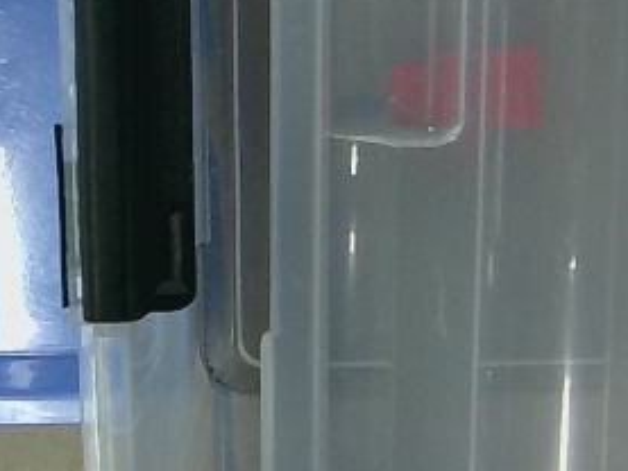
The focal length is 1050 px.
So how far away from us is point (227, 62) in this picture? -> 0.452 m
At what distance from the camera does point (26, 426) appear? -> 0.477 m
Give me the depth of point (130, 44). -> 0.283 m
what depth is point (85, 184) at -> 0.286 m
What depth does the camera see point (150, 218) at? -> 0.293 m
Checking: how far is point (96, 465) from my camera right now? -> 0.304 m
